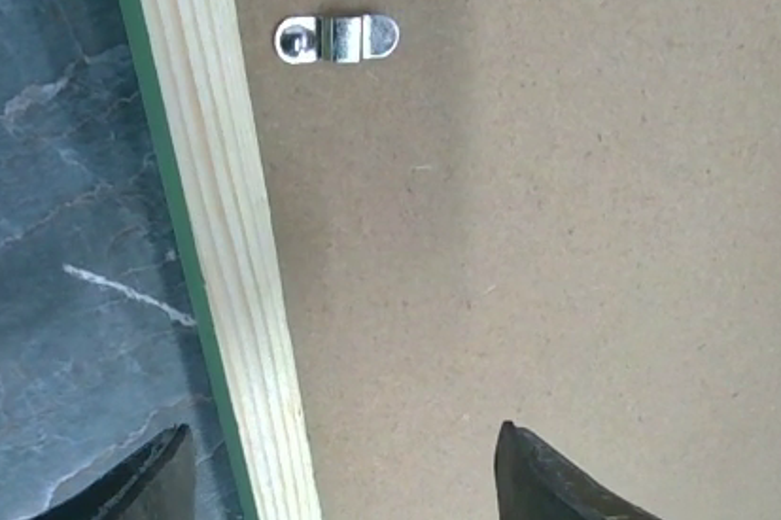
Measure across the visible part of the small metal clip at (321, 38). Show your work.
True size ≈ 2.4 cm
Edge pixels: (275, 38), (398, 38)
Apparent size = 398 - 275 = 123 px
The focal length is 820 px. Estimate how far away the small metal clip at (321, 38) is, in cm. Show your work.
Distance = focal length * true size / apparent size = 820 * 2.4 / 123 = 16.0 cm
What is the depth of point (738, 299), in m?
0.243
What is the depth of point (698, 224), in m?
0.220
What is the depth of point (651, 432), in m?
0.255
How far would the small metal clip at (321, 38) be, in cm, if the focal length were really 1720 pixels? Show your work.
Distance = focal length * true size / apparent size = 1720 * 2.4 / 123 = 33.6 cm
